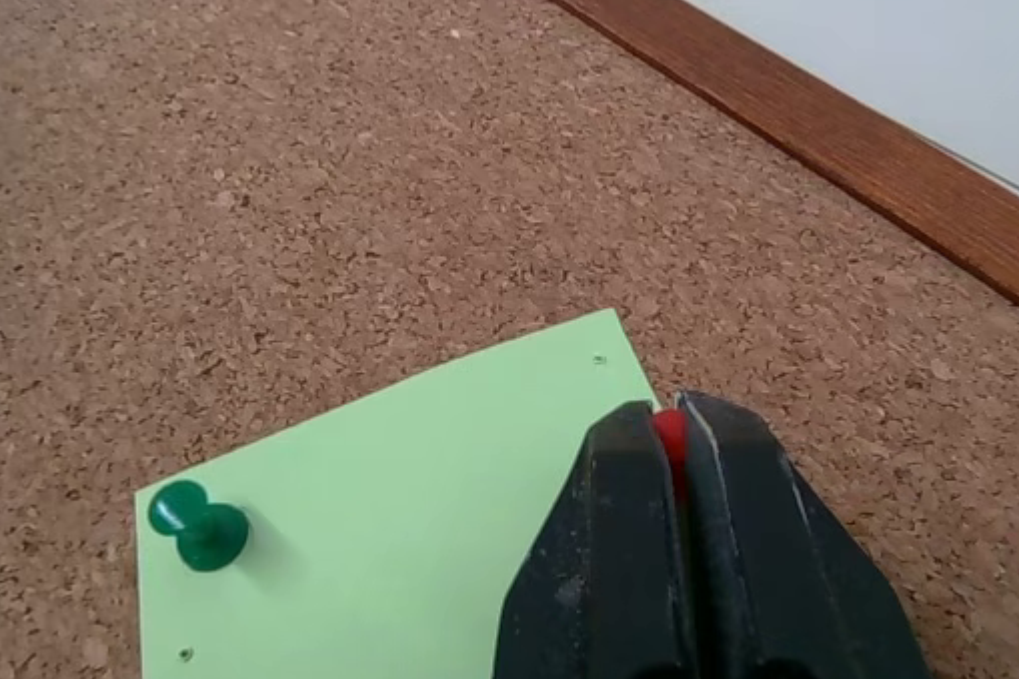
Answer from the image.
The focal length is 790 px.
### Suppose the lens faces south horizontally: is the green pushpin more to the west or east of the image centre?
East

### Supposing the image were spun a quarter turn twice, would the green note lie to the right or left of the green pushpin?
Left

